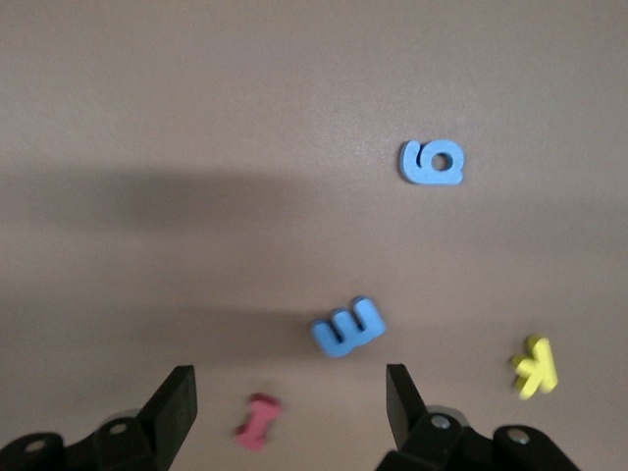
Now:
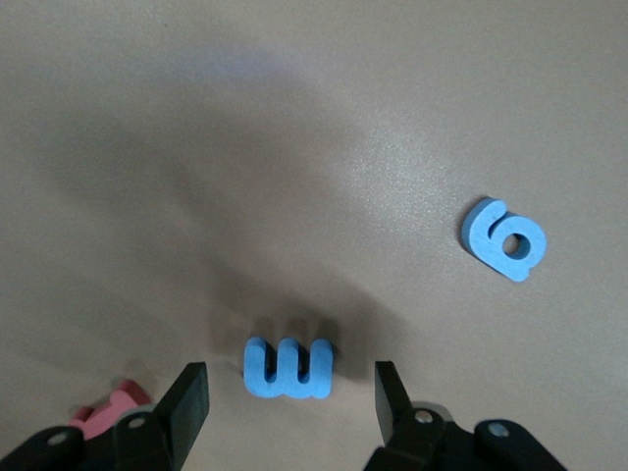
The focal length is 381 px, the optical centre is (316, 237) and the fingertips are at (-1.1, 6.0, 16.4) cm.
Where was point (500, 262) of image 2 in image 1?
[439, 177]
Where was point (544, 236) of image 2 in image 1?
[456, 144]
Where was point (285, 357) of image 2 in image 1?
[341, 322]
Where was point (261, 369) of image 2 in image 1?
[330, 338]
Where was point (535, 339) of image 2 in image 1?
[492, 222]
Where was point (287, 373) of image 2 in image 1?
[349, 331]
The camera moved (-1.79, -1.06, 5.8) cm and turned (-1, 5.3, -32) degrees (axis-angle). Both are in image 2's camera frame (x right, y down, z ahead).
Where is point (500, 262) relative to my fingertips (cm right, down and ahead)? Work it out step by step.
Same point in image 1: (439, 177)
Lens distortion: small
With the camera's turn undone = (439, 177) rotated by (1, -5.3, 32) degrees = (417, 235)
Disparity in x = 417 - 500 = -83 px
Pixels from centre = 417 - 316 = 101 px
Depth = (focal length * move right - pixels from centre * move ahead) / disparity = (381 * (-1.79) - 101 * 5.8) / (-83) = (-681.99 - 585.8) / (-83) = -1267.79 / (-83) = 15.3 cm
Right of the camera = (x - centre x) * depth / focal length = (500 - 316) * 15.3 / 381 = 7.4 cm
Down from the camera = (y - centre y) * depth / focal length = (262 - 237) * 15.3 / 381 = 1.0 cm
Offset = (right, down, depth) - fingertips = (7.4, 1.0, 15.3) - (-1.1, 6.0, 16.4) = (8.5, -5.0, -1.1) cm
Is that point where the fingertips would close? no
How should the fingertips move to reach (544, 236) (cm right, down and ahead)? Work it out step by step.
Same point in image 1: (456, 144)
Lens distortion: small
With the camera's turn undone = (456, 144) rotated by (1, -5.3, 32) degrees = (448, 217)
Disparity in x = 448 - 544 = -96 px
Pixels from centre = 448 - 316 = 132 px
Depth = (focal length * move right - pixels from centre * move ahead) / disparity = (381 * (-1.79) - 132 * 5.8) / (-96) = (-681.99 - 765.6) / (-96) = -1447.59 / (-96) = 15.1 cm
Right of the camera = (x - centre x) * depth / focal length = (544 - 316) * 15.1 / 381 = 9.0 cm
Down from the camera = (y - centre y) * depth / focal length = (236 - 237) * 15.1 / 381 = 0.0 cm
Offset = (right, down, depth) - fingertips = (9.0, 0.0, 15.1) - (-1.1, 6.0, 16.4) = (10.1, -6.0, -1.3) cm
Is that point where the fingertips would close? no
